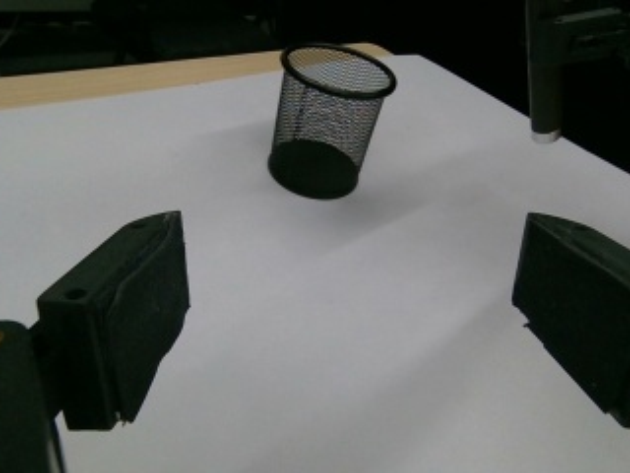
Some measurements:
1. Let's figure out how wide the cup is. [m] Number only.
0.077
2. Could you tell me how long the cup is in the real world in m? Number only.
0.126
